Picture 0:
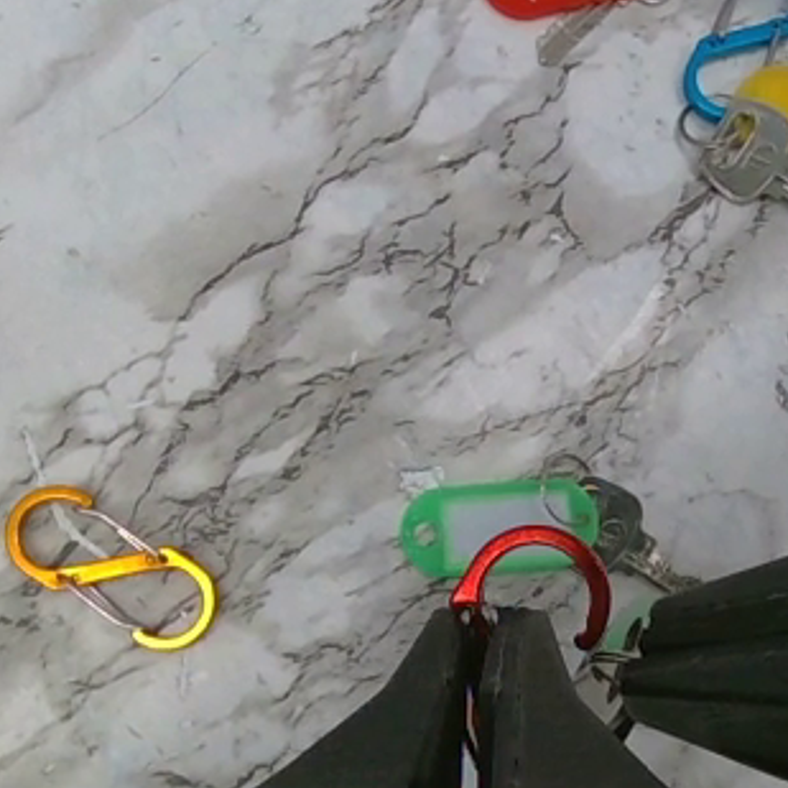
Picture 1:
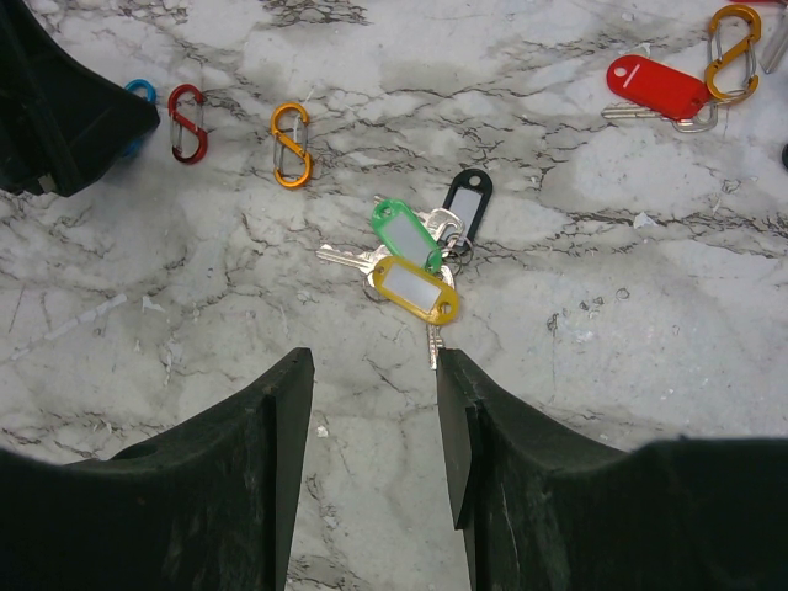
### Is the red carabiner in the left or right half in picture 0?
right

